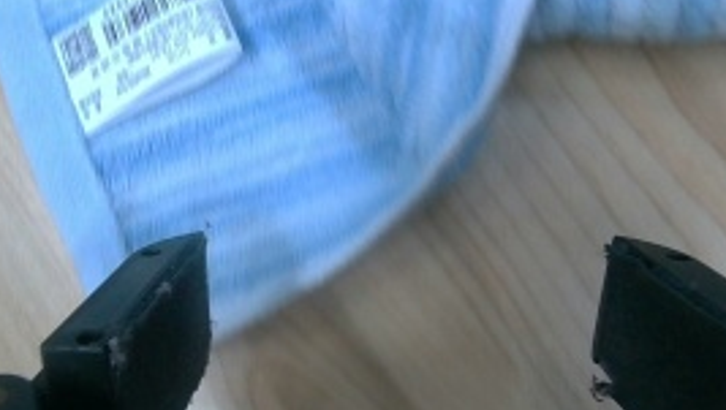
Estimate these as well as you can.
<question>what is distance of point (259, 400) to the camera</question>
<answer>125 millimetres</answer>
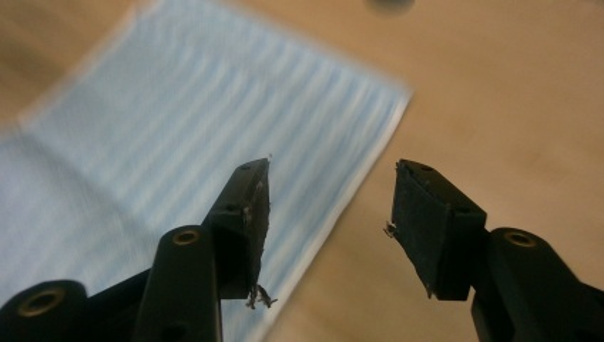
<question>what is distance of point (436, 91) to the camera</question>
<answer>256 millimetres</answer>
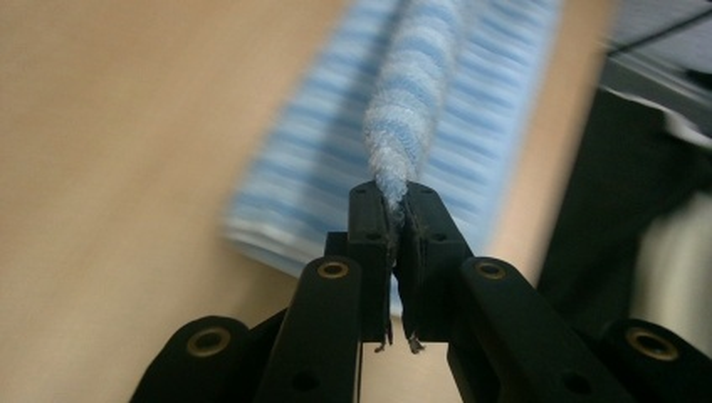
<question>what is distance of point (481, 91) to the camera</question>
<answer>231 millimetres</answer>
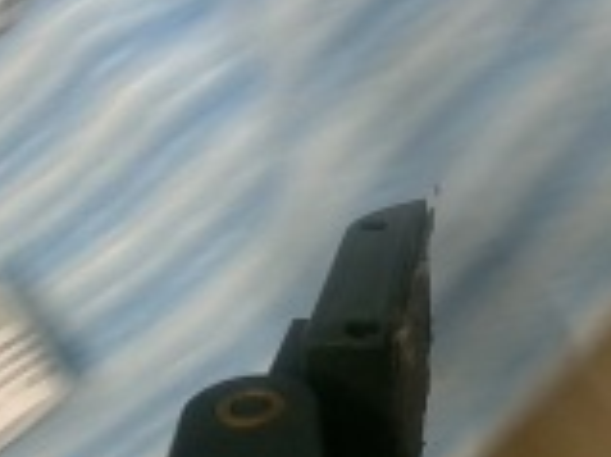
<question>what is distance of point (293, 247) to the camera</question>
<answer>165 millimetres</answer>
